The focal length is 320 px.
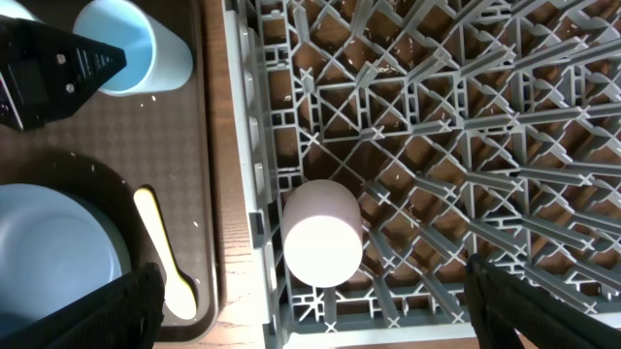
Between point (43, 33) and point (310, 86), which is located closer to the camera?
point (43, 33)

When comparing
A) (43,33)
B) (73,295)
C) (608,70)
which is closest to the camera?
(43,33)

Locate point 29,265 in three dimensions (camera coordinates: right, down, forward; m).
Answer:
(-0.328, 0.109, 0.368)

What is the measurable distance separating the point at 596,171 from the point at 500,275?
0.315 meters

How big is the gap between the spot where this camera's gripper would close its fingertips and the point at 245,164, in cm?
16.7

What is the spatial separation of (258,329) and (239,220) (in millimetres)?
130

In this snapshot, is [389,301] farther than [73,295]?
No

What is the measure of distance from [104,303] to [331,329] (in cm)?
30.1

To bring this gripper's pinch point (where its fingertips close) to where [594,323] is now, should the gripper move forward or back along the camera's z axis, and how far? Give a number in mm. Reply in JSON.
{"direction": "back", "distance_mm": 35}

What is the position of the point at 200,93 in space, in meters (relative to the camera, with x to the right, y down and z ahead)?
(-0.116, -0.086, 0.342)

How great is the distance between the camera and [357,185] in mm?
338

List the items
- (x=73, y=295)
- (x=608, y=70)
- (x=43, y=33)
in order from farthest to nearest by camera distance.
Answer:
(x=73, y=295) > (x=608, y=70) > (x=43, y=33)

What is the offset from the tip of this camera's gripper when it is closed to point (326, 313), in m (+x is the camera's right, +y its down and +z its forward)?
(0.019, 0.102, 0.210)

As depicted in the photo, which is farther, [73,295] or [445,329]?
[73,295]

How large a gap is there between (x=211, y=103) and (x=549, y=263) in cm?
40.8

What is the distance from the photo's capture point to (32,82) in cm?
20.0

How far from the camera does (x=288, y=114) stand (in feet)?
1.094

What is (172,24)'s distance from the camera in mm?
340

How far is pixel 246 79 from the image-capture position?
261 mm

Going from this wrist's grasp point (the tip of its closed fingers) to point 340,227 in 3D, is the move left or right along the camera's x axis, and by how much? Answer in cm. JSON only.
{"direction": "right", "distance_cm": 2.3}

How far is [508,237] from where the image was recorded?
0.292 m

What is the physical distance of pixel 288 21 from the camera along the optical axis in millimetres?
323

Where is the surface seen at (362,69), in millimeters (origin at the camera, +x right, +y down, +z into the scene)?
(55, -103, 314)

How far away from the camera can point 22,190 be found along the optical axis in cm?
31.3

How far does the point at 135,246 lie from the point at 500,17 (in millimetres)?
459

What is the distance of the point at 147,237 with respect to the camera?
360 millimetres

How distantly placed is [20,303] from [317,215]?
1.306ft
